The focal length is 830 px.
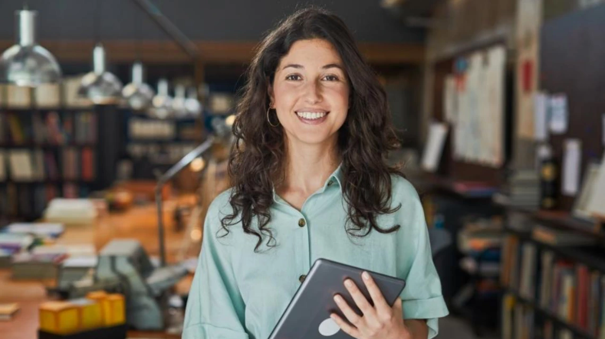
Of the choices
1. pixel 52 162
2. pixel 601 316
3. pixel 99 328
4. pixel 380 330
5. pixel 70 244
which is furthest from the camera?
pixel 52 162

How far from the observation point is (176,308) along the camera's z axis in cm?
329

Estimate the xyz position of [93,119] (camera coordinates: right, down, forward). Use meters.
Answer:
(-2.68, -0.64, 10.64)

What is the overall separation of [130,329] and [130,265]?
232 mm

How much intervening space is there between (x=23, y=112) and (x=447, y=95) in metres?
5.47

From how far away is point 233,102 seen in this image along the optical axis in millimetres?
2846

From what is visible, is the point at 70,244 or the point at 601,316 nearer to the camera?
the point at 601,316

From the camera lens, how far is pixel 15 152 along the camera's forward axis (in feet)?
34.3

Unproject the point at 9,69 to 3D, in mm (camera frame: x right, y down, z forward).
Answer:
(-1176, -399, 3326)

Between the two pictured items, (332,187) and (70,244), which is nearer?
(332,187)

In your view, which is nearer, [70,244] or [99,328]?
[99,328]

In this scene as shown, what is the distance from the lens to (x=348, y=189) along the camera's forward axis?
184 cm

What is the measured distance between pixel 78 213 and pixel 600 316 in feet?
11.5

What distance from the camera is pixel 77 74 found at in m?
11.0

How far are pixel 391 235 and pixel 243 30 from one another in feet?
28.7

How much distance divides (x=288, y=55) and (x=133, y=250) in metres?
1.67

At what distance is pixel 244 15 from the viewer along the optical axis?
33.8ft

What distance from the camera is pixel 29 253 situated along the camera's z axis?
13.7ft

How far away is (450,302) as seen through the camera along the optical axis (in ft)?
23.3

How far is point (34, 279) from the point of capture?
3930mm

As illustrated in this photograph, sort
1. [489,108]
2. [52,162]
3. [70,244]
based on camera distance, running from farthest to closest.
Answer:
[52,162] > [489,108] > [70,244]

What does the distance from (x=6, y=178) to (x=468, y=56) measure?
6.08 meters

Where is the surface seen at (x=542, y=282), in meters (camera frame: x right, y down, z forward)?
(1.43, 0.67, 4.93)
